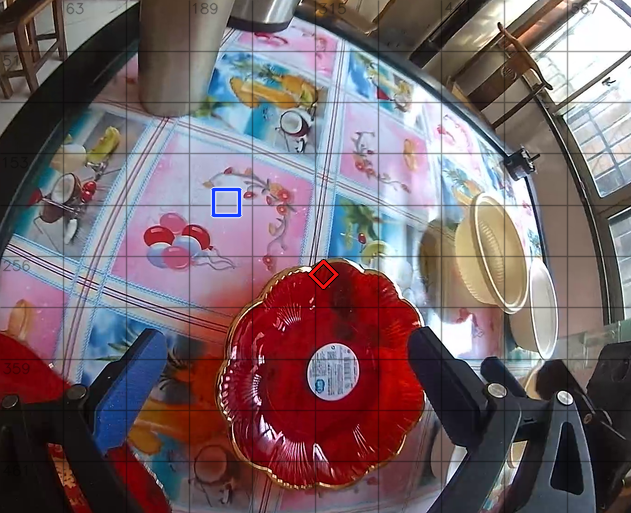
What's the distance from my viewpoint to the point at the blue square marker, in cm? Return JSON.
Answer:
{"result_cm": 19.9}
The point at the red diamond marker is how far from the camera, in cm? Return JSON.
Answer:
{"result_cm": 19.3}
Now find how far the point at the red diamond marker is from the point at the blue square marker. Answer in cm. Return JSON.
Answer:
{"result_cm": 8.7}
